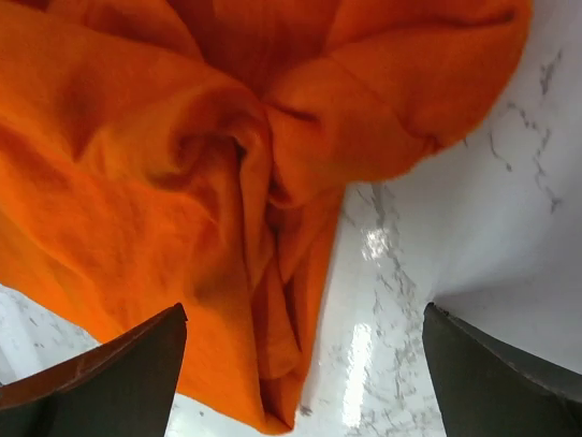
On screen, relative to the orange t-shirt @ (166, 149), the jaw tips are lower.
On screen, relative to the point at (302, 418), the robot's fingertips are higher.
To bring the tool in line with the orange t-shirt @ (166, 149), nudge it left.
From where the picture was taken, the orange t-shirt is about 4.0 in away.
